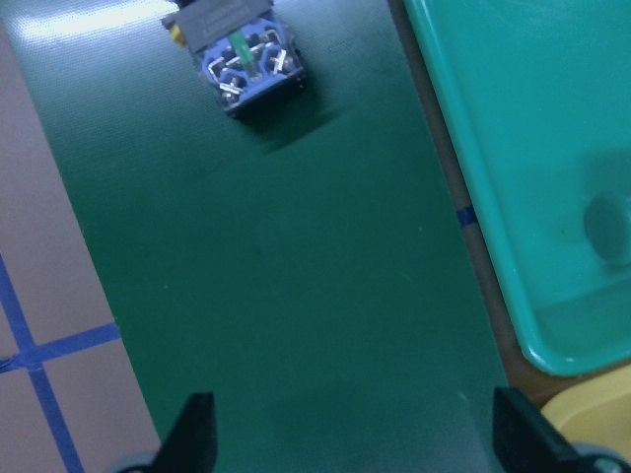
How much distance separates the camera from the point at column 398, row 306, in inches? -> 7.6 in
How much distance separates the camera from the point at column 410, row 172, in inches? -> 7.4 in
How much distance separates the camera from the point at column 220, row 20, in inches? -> 6.7 in
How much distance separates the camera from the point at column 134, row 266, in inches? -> 7.6 in
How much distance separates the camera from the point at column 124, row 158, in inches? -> 7.4 in
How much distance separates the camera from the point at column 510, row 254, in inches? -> 9.2 in
